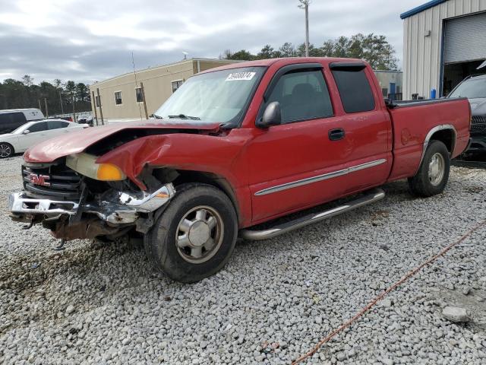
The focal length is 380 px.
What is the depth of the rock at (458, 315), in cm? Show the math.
Edge pixels: (441, 312), (470, 317)
Physical size: about 19.5 cm
Size in the image = sqrt((470 - 441)^2 + (317 - 312)^2) = 29 px
Distance from the camera = focal length * physical size / size in the image = 380 * 19.5 / 29 = 255.5 cm
